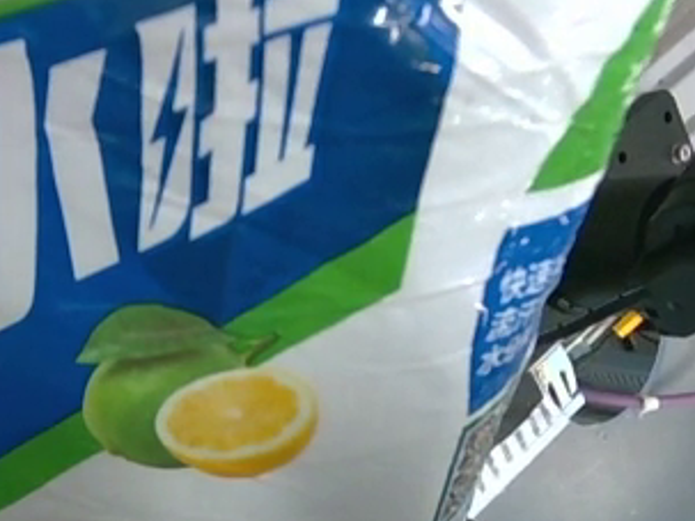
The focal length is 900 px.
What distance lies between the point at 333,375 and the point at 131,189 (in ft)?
0.063

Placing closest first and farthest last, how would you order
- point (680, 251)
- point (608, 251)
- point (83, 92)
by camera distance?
point (83, 92) → point (680, 251) → point (608, 251)

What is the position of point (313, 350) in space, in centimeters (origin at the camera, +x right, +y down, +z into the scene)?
(-0.2, 0.6, 6.1)

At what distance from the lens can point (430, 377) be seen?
0.209 ft

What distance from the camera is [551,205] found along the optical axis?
60 mm

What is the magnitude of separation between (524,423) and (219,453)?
0.425 m

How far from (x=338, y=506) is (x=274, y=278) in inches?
0.88

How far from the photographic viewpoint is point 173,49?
0.163 feet

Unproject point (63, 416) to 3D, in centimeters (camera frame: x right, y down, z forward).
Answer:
(-2.0, 1.1, 6.2)

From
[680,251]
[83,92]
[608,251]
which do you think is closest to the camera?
[83,92]

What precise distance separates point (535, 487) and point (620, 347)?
9.0 cm

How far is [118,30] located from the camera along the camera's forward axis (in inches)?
1.93

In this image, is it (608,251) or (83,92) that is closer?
(83,92)

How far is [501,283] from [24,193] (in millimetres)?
31

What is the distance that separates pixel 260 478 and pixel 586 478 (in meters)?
0.467

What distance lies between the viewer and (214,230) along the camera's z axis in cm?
5.5

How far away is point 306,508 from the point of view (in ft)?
0.228

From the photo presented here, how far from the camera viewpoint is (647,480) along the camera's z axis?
1.738 feet

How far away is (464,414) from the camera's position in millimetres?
67

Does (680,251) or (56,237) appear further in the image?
(680,251)

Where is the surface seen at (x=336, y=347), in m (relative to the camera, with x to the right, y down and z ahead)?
(-0.001, 0.006, 0.061)

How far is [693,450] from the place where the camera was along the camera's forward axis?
0.552m
